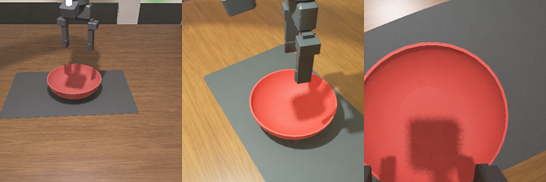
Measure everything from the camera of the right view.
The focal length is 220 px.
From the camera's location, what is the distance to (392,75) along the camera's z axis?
255mm

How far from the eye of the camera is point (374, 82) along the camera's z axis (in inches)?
9.48

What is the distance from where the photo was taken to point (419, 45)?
0.22 m

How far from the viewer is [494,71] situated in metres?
0.30

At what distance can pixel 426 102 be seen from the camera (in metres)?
0.28
